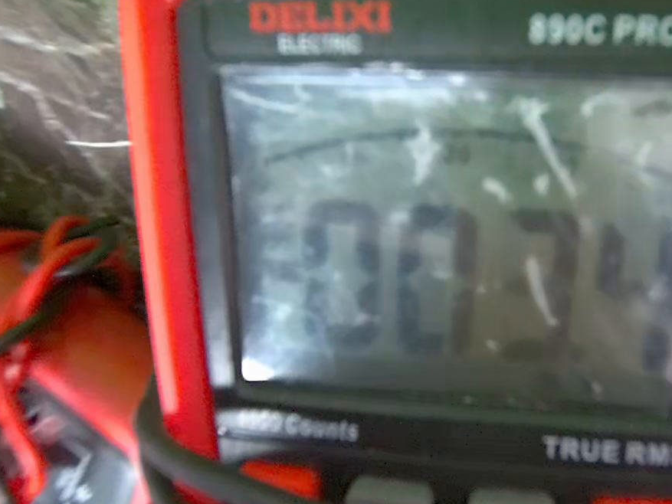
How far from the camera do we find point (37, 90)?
15.9 cm

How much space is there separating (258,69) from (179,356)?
36 millimetres

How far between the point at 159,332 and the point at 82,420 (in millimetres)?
60

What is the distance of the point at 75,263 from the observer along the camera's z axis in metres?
0.13

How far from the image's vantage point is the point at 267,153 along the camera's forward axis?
67 millimetres

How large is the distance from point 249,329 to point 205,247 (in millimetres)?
11

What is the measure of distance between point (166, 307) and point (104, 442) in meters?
0.06

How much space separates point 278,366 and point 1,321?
79 mm

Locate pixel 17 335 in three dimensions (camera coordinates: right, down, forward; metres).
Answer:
(-0.059, 0.015, 0.118)

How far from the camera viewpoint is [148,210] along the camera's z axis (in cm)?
7.2

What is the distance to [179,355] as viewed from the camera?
0.244ft

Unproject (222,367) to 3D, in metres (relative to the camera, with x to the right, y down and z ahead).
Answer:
(-0.014, 0.014, 0.074)

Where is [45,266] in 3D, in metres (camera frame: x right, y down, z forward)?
(-0.056, 0.003, 0.122)

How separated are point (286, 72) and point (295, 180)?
1.2 cm

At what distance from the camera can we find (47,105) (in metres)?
0.16

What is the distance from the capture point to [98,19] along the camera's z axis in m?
0.15

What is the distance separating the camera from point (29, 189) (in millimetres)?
166

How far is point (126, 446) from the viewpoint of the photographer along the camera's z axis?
0.12 metres
